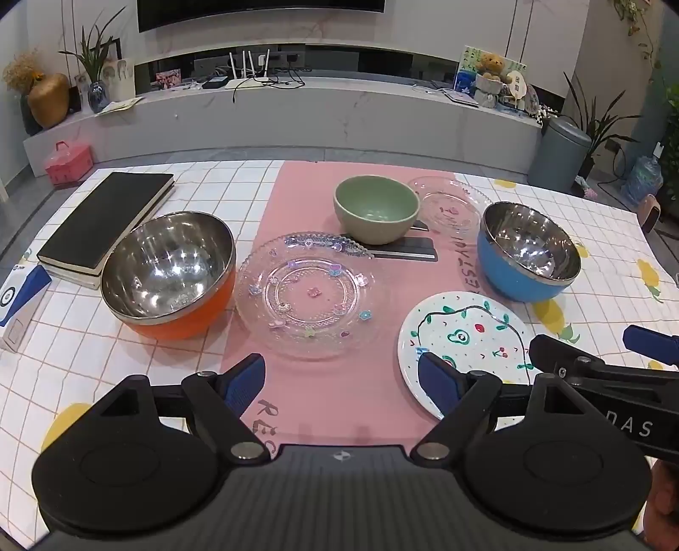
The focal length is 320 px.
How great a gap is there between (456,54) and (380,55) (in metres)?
0.406

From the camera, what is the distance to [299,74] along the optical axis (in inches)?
53.76

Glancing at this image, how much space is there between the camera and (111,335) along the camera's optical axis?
26.7 centimetres

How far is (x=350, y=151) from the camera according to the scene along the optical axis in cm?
143.1

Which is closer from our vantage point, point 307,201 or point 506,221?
point 506,221

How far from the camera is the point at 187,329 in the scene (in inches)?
9.47

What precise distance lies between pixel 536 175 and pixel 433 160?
565 millimetres

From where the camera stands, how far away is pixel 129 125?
124.2 cm

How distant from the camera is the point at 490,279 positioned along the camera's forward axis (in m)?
0.323

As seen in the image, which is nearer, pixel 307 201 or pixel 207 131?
pixel 307 201

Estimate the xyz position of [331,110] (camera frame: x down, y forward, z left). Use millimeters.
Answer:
(-791, 1303, 48)

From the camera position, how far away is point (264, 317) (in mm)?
294

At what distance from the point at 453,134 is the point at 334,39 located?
0.770m

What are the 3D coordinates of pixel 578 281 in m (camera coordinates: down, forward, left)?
(-0.002, 0.370, -0.345)

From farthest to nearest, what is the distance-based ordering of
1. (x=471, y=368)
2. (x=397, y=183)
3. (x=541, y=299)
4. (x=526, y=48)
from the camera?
(x=526, y=48) > (x=397, y=183) > (x=541, y=299) > (x=471, y=368)

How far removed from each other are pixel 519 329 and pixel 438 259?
12.9cm

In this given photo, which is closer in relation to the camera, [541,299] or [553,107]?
[541,299]

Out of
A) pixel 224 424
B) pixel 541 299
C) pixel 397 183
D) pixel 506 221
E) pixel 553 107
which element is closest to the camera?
pixel 224 424

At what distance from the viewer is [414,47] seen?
1.244 meters

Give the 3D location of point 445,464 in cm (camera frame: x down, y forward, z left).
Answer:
(3.8, 5.7, -2.2)

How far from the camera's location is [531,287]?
0.933ft

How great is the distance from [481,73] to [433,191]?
1.356m

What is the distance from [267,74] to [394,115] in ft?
2.218
